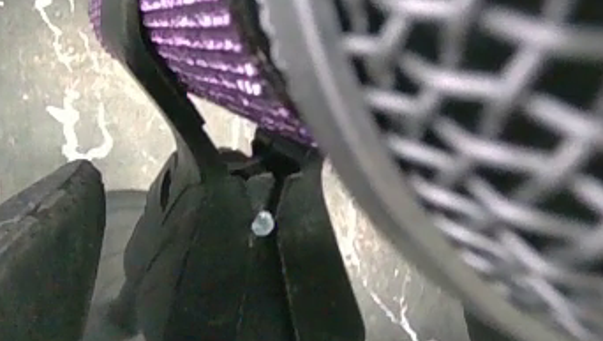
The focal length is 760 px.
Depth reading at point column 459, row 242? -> Estimated at 59 millimetres.
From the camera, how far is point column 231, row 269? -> Roughly 183 millimetres.
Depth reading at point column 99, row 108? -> Close to 352 millimetres.
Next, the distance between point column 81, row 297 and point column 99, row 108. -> Around 227 millimetres.
